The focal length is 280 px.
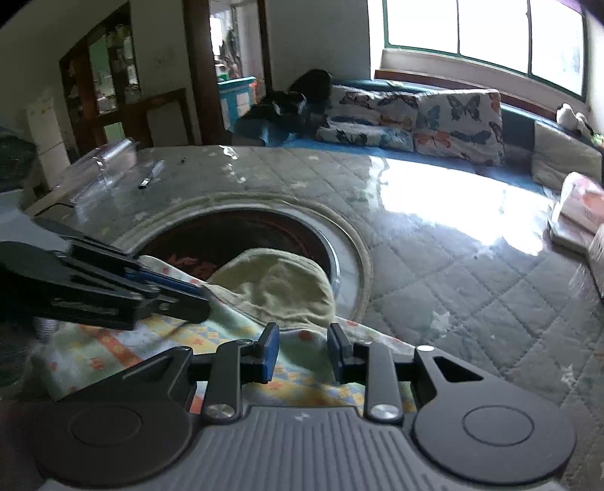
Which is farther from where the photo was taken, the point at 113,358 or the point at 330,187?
the point at 330,187

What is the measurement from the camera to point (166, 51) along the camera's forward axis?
6.403 ft

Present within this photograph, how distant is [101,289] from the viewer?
0.359 feet

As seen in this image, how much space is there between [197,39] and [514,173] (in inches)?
108.89

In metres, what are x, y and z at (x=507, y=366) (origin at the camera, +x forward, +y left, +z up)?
(0.152, -0.149, -0.075)

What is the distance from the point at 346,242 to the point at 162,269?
0.613 feet

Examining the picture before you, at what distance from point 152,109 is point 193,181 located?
108.23 inches

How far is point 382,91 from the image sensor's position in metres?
1.551

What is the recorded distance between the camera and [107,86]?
2.789 m

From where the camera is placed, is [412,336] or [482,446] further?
[412,336]

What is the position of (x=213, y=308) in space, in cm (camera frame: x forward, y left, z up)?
(19.5, 6.4, -3.4)

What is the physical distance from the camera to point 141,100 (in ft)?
6.985

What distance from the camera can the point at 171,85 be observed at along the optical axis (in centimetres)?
217.7

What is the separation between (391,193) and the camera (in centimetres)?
35.2

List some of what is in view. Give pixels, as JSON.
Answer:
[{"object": "clear plastic container", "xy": [106, 167]}]

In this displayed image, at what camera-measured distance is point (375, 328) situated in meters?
0.193

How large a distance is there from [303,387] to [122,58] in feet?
13.050

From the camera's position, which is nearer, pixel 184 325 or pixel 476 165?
pixel 184 325
